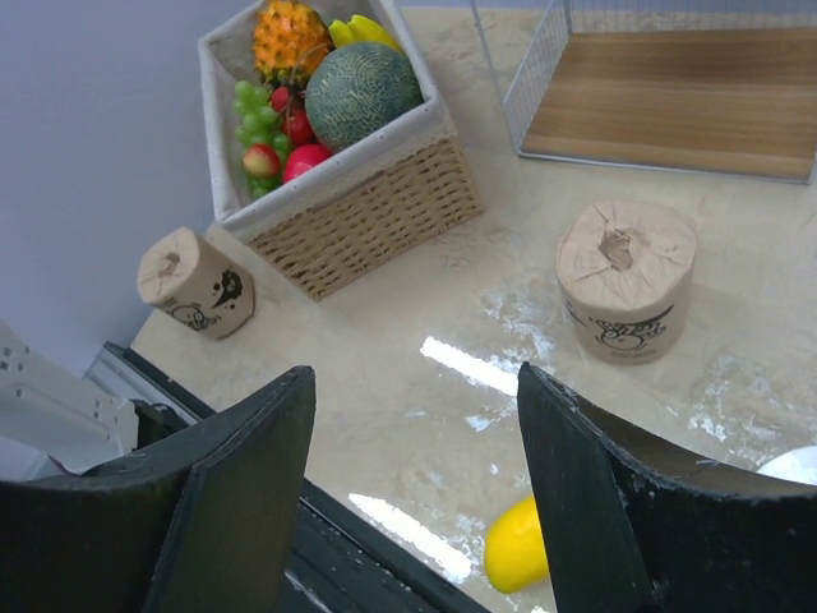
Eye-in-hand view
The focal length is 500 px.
[request] Annotating this image, I draw a line starting at the gripper and ending at the tan paper towel roll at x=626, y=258. Does it head right or left?
(A) right
(B) left
[reply] (A)
[request] If the image is split into two equal columns numbered 0 and 1 from the left, which holds the tan paper towel roll, column 1 or column 0?
(A) column 0
(B) column 1
[reply] (B)
